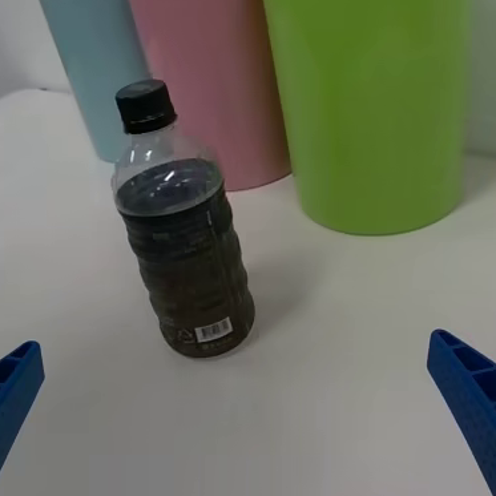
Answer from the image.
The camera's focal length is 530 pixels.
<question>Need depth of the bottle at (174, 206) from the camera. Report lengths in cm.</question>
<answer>29.8 cm</answer>
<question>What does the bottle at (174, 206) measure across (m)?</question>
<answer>0.064 m</answer>
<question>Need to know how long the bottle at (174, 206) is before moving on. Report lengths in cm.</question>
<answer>18.3 cm</answer>
